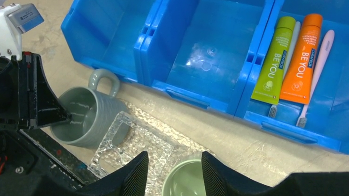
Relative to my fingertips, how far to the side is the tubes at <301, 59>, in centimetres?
Right 20.4 centimetres
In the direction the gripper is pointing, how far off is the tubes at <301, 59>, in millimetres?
202 millimetres
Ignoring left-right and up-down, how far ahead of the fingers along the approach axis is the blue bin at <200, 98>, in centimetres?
15.5 centimetres
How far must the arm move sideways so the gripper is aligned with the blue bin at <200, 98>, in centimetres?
Right 4.0 centimetres
